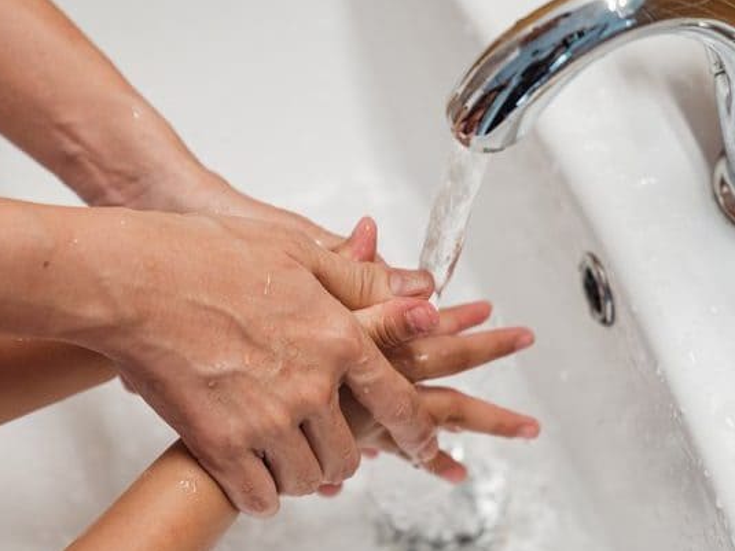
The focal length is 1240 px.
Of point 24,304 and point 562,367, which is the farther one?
point 562,367

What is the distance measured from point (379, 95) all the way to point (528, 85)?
21.4 inches

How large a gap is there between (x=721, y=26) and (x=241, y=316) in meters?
0.29

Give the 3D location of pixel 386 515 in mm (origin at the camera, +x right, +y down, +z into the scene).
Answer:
(15, 193, 1000)

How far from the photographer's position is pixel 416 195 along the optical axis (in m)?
1.16

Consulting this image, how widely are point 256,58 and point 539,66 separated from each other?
22.2 inches

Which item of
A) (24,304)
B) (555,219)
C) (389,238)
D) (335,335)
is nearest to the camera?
(24,304)

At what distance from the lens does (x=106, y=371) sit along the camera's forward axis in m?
0.81

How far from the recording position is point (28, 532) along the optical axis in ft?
2.95

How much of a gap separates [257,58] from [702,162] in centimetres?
48

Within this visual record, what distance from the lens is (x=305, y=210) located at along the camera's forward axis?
3.84 ft

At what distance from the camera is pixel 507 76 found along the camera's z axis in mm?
610

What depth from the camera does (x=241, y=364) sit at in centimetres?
68

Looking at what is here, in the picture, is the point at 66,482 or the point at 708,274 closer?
the point at 708,274

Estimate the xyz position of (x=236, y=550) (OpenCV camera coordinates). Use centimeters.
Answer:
(-10, 22, 97)

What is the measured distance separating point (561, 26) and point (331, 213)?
22.9 inches

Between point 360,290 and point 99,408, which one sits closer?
point 360,290

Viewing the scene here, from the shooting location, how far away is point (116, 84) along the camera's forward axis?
81 centimetres

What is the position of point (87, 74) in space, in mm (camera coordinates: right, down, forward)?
(-180, -129, 795)

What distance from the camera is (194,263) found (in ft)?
2.16

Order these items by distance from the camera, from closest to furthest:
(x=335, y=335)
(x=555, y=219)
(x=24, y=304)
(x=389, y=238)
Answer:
(x=24, y=304), (x=335, y=335), (x=555, y=219), (x=389, y=238)

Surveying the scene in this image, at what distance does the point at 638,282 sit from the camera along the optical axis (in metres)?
0.76

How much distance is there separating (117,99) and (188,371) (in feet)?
0.73
